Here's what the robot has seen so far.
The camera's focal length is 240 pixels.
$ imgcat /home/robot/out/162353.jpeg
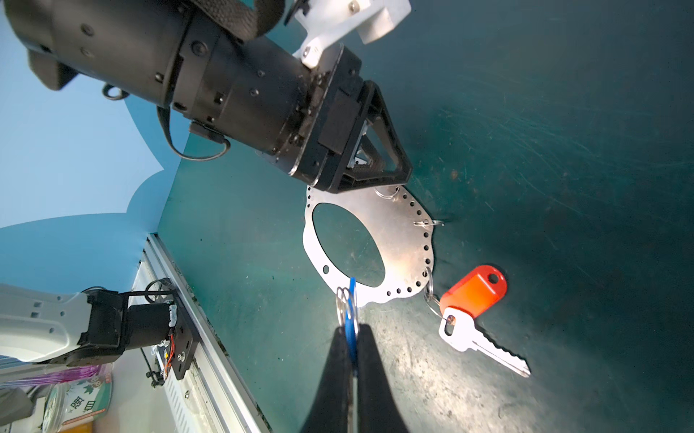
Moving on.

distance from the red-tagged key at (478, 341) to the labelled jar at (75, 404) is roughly 81.3 cm
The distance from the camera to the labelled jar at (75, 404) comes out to 51.3 cm.
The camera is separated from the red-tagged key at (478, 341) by 16.2 cm.
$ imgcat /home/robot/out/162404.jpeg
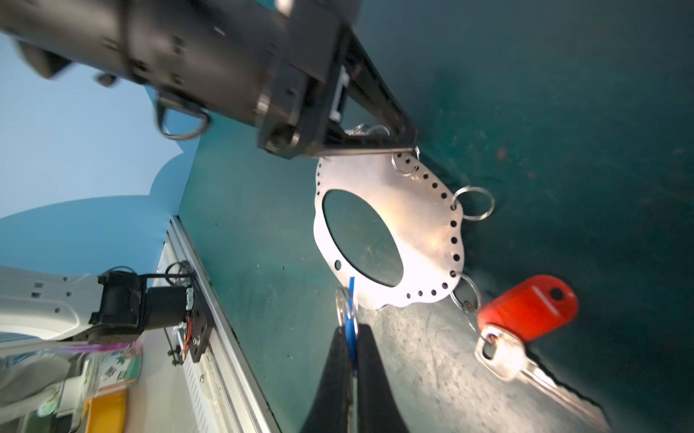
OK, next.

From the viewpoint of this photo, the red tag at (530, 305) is 12.4 cm away.
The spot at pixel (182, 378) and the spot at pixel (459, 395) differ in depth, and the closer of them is the spot at pixel (459, 395).
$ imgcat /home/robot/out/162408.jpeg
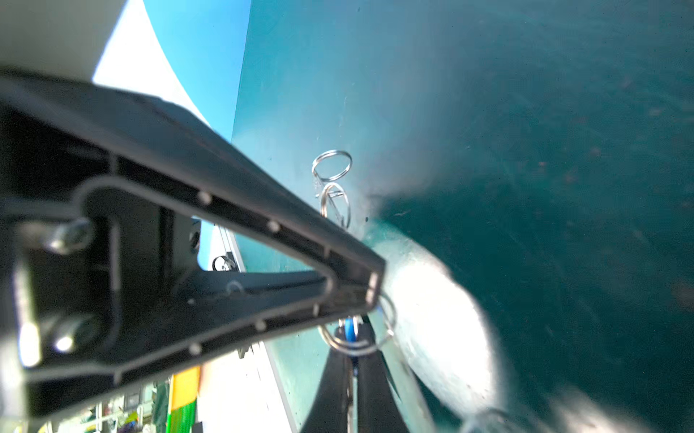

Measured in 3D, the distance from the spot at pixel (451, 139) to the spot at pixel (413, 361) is 12.4 cm.
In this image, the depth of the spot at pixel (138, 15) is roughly 46.9 cm.
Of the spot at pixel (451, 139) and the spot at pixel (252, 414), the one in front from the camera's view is the spot at pixel (451, 139).
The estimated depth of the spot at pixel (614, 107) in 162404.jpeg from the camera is 12.0 cm.
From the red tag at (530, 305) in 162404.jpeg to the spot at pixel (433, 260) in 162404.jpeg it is 5.6 cm.
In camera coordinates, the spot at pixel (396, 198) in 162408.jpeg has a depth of 16.5 cm.
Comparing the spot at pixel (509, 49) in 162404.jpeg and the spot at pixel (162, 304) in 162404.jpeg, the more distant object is the spot at pixel (162, 304) in 162404.jpeg.
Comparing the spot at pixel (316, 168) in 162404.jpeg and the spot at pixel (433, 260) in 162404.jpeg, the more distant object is the spot at pixel (316, 168) in 162404.jpeg.
